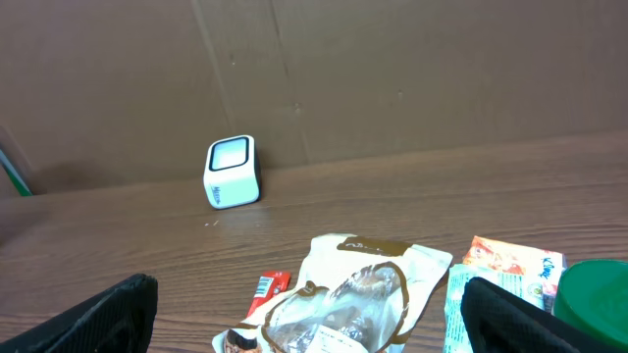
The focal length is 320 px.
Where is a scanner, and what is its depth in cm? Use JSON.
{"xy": [233, 172], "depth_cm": 53.2}
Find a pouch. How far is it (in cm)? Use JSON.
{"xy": [358, 293], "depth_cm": 29.4}
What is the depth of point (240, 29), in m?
0.562
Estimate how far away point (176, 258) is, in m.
0.450
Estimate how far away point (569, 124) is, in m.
0.526
